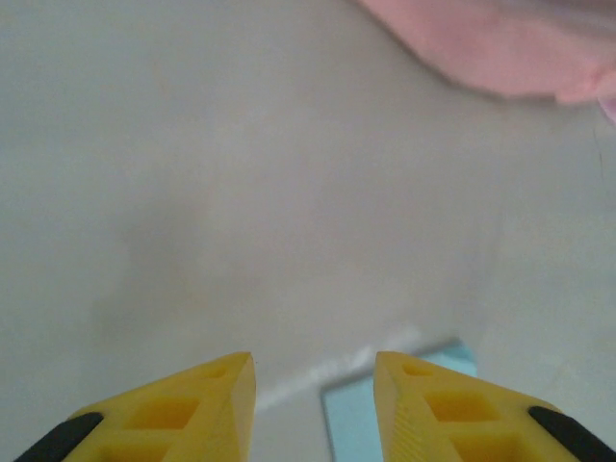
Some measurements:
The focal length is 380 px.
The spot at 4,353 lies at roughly 12.6 centimeters from the camera.
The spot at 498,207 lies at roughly 20.0 centimeters from the camera.
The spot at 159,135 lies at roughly 14.2 centimeters from the camera.
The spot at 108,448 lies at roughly 5.7 centimeters from the camera.
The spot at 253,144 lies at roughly 15.5 centimeters from the camera.
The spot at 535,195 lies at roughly 20.9 centimeters from the camera.
